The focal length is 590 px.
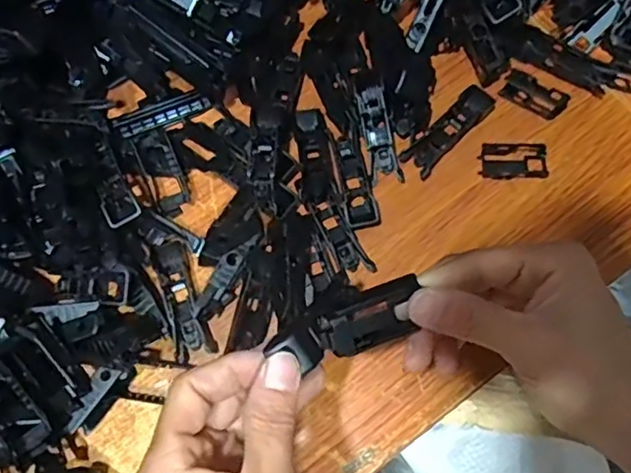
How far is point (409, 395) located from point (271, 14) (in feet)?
0.806

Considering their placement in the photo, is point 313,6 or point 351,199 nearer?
point 351,199

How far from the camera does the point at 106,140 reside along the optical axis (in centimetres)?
34.3

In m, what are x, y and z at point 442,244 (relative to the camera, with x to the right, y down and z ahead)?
(0.074, 0.005, 0.342)

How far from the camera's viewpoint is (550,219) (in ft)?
1.130

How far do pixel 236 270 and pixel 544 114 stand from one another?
0.694 feet

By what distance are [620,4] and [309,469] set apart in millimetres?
327

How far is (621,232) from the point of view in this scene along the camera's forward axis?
338mm

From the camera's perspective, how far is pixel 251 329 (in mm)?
331

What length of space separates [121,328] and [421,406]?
0.535 ft

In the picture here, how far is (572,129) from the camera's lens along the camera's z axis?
36.2 centimetres

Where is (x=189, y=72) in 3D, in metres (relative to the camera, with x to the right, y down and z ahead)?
(-0.076, -0.099, 0.353)

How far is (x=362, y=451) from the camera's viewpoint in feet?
1.011

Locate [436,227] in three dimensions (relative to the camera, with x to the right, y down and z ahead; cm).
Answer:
(7.1, -0.5, 34.7)

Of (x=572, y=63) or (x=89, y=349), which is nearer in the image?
(x=89, y=349)

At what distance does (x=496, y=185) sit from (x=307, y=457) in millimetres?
190

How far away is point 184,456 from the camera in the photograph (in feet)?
0.691

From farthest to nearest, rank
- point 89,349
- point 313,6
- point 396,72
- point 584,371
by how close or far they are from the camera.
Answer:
point 313,6, point 396,72, point 89,349, point 584,371

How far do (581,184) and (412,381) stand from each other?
0.509 feet

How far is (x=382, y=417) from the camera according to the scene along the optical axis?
313 mm

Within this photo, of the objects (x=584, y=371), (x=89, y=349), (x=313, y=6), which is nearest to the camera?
(x=584, y=371)

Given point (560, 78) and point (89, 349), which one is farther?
point (560, 78)

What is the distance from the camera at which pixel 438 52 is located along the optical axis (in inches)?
15.23
